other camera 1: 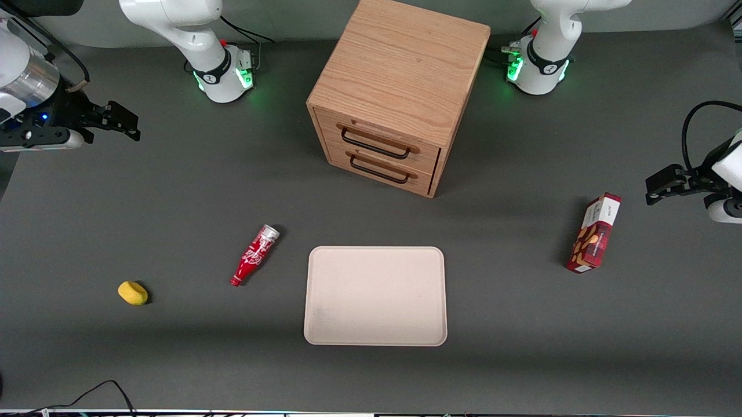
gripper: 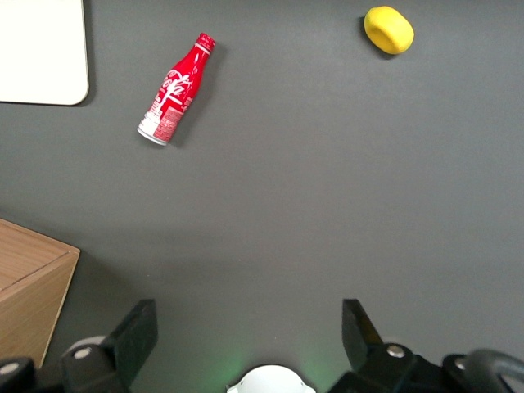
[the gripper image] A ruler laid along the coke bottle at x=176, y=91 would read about 18.7 cm.
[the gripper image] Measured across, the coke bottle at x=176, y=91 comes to 5.2 cm.
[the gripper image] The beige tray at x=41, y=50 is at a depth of 51.6 cm.
